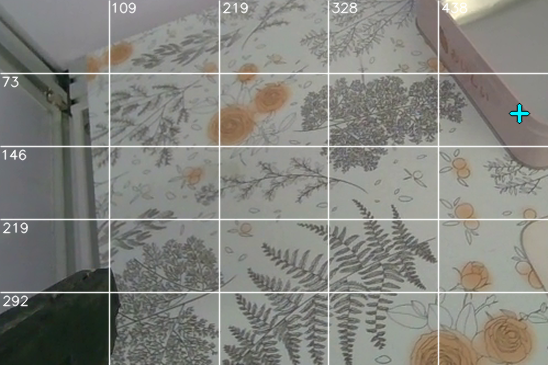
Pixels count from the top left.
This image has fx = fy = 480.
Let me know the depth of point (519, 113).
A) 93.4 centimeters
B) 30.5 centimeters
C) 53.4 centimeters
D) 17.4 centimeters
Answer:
B
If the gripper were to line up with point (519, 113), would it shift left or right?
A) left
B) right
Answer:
B
